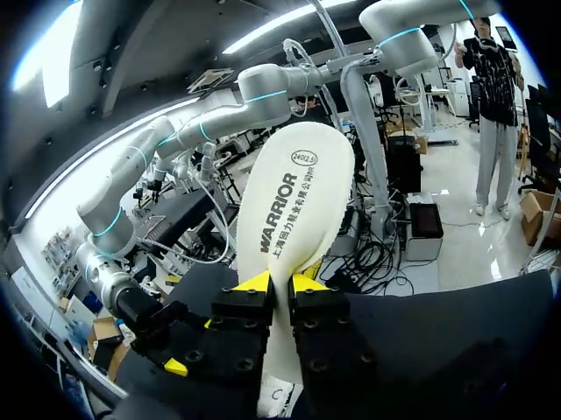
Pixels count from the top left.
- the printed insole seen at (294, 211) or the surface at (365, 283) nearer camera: the printed insole seen at (294, 211)
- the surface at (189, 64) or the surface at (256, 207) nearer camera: the surface at (256, 207)
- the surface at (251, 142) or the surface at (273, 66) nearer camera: the surface at (273, 66)
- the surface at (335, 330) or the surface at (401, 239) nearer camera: the surface at (335, 330)
